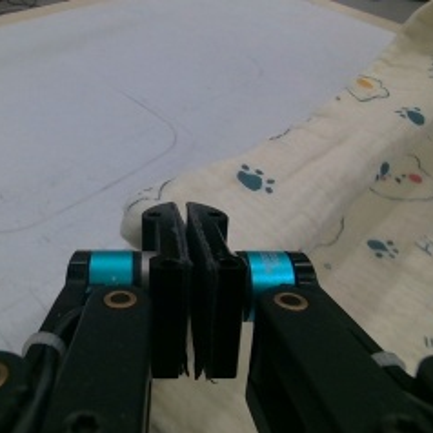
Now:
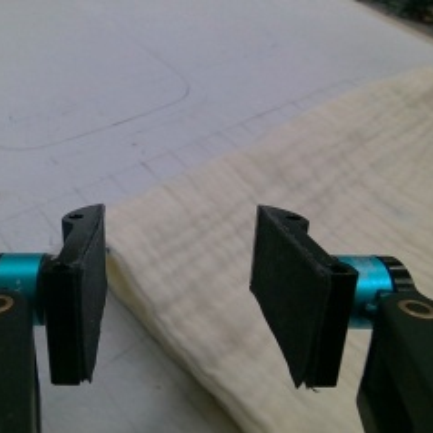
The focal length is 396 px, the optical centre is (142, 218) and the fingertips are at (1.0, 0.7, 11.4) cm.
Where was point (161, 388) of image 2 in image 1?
out of view
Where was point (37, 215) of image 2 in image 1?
[32, 302]
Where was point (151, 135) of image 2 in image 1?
[141, 195]
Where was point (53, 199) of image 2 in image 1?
[47, 281]
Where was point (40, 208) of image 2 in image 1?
[35, 293]
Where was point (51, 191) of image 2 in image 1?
[45, 273]
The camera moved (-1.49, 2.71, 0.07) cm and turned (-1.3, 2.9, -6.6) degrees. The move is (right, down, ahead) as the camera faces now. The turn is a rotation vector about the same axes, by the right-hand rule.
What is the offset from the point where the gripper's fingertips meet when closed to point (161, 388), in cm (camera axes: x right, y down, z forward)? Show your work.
In image 1: out of view, so can't triangulate
Depth by eye ≈ 12.9 cm
Right of the camera = (x - centre x) · depth / focal length = (161 - 142) · 12.9 / 396 = 0.6 cm
Down from the camera = (y - centre y) · depth / focal length = (388 - 218) · 12.9 / 396 = 5.5 cm
From the fingertips = (right, down, depth) - fingertips = (0.6, 5.5, 12.9) - (1.0, 0.7, 11.4) = (-0.4, 4.8, 1.5) cm
Between the fingers? no
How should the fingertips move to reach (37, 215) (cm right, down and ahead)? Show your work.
In image 1: (32, 302)
Lens distortion: small
Without the rotation = (32, 302) rotated by (1.3, -2.9, 6.6) degrees = (2, 279)
Shift in y = 279 - 215 = 64 px
Pixels from centre = 279 - 218 = 61 px
Depth = (focal length · move down - pixels from centre · move ahead) / shift = (396 · 2.71 - 61 · 0.07) / 64 = (1073.16 - 4.27) / 64 = 1068.89 / 64 = 16.7 cm
Right of the camera = (x - centre x) · depth / focal length = (37 - 142) · 16.7 / 396 = -4.4 cm
Down from the camera = (y - centre y) · depth / focal length = (215 - 218) · 16.7 / 396 = -0.1 cm
From the fingertips = (right, down, depth) - fingertips = (-4.4, -0.1, 16.7) - (1.0, 0.7, 11.4) = (-5.4, -0.8, 5.3) cm
Between the fingers? no
